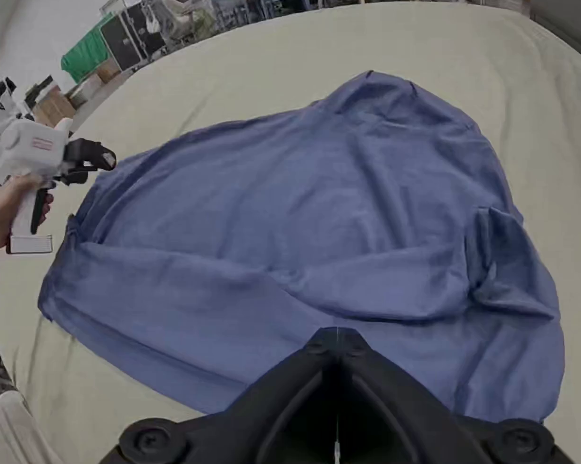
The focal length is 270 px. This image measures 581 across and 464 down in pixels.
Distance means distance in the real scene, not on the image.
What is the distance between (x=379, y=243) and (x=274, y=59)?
1.806ft

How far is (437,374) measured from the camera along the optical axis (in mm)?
154

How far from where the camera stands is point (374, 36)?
0.511 m

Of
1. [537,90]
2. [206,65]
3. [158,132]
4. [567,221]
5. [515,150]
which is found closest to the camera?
[567,221]

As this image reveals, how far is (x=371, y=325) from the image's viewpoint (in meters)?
0.193

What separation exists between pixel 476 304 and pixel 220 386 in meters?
0.221

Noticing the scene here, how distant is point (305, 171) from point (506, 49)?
55.4 cm

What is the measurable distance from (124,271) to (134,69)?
6121 millimetres

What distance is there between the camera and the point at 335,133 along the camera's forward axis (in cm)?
31.3

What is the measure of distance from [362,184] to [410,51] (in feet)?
1.278

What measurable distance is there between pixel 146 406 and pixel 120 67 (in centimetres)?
609.1

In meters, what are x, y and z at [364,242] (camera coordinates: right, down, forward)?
(0.063, 0.009, 0.225)

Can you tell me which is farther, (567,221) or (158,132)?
(158,132)

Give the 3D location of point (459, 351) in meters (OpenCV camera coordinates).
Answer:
(0.119, 0.090, 0.157)

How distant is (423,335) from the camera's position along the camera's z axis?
175 mm

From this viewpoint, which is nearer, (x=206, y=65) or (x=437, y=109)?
(x=437, y=109)

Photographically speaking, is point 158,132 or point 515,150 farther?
point 158,132

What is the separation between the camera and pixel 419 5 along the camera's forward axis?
2.183ft

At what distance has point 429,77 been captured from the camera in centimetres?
34.8

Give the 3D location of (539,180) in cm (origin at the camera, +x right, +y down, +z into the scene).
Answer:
(26.1, -5.4, 19.6)

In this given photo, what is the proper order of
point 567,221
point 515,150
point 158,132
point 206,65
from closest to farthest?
point 567,221 → point 515,150 → point 158,132 → point 206,65

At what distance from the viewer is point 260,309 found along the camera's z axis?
226 millimetres

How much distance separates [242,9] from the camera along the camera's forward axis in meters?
2.587
